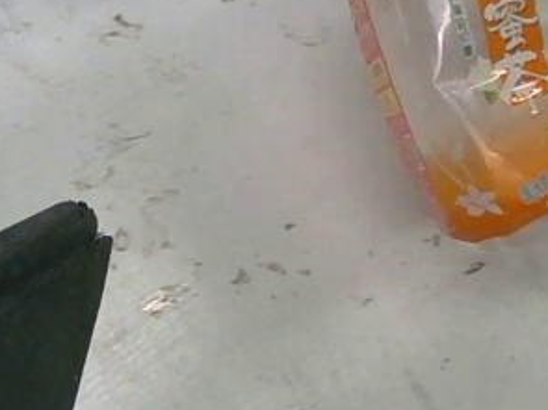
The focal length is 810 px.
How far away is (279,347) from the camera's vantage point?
0.368 m

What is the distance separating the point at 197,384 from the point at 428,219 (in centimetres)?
13.2

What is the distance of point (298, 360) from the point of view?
36.7 centimetres

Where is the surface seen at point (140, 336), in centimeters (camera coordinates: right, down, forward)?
(-5.6, 5.6, 36.2)

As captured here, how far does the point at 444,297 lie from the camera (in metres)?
0.383

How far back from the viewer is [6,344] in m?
0.117

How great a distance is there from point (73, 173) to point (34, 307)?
25.8 centimetres

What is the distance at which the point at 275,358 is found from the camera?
14.43 inches

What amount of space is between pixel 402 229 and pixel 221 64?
4.75 inches

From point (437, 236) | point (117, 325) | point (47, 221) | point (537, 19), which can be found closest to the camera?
point (47, 221)

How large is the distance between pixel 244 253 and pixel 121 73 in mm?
105

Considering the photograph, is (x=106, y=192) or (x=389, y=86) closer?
(x=389, y=86)

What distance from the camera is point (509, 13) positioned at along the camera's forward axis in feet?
0.891

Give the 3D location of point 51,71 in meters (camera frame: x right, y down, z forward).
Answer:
(-0.104, -0.064, 0.388)

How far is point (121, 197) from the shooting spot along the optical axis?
0.377 meters

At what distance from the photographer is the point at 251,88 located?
398mm

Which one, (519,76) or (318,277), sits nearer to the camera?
(519,76)

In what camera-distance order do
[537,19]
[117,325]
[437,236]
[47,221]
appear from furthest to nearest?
[437,236] > [117,325] > [537,19] > [47,221]

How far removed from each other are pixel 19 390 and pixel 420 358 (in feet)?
0.908

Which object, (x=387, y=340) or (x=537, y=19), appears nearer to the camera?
(x=537, y=19)

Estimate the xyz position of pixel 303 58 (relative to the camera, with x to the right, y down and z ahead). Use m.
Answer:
(0.016, -0.075, 0.406)

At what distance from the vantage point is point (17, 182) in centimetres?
37.3

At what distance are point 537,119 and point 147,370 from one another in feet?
0.642
